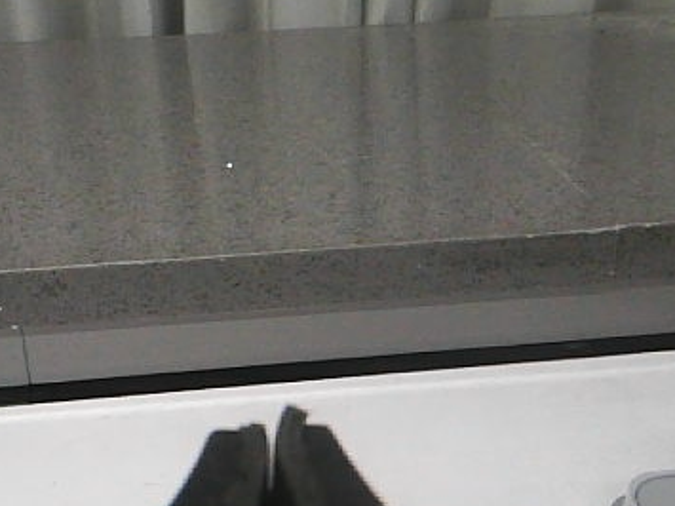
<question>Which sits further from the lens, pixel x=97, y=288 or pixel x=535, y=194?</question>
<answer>Pixel x=535, y=194.</answer>
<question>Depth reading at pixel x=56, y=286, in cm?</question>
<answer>53.9 centimeters.</answer>
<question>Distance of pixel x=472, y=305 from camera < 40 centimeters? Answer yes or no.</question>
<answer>No.</answer>
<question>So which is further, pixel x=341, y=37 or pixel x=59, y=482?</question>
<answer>Pixel x=341, y=37.</answer>
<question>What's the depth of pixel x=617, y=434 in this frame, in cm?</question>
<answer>55.3 centimeters.</answer>
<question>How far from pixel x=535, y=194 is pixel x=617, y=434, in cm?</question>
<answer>16.8 centimeters.</answer>
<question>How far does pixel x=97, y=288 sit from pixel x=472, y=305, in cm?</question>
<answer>23.4 centimeters.</answer>
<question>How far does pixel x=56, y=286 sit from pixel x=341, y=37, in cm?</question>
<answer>62.8 centimeters.</answer>
